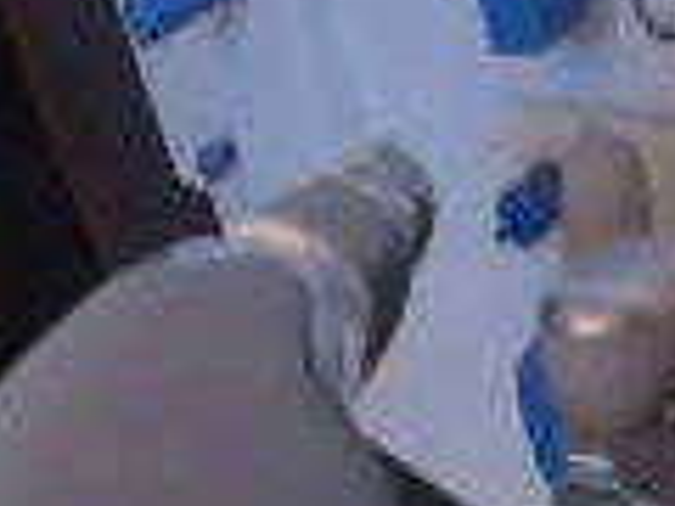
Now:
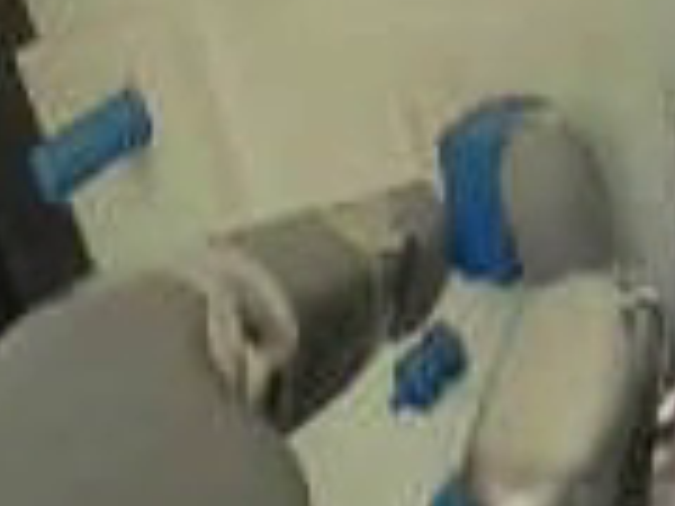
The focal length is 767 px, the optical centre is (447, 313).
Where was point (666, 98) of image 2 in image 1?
out of view
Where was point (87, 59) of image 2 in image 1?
out of view
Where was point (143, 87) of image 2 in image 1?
out of view
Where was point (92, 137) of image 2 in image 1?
out of view
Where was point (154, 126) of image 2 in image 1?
out of view
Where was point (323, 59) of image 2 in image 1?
out of view
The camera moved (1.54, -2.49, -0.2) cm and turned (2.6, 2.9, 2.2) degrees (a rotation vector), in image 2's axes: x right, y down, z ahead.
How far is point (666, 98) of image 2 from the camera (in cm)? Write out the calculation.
In image 1: out of view, so can't triangulate
Depth by eye ≈ 11.5 cm
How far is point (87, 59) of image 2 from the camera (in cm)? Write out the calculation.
In image 1: out of view, so can't triangulate
Depth by eye ≈ 25.6 cm
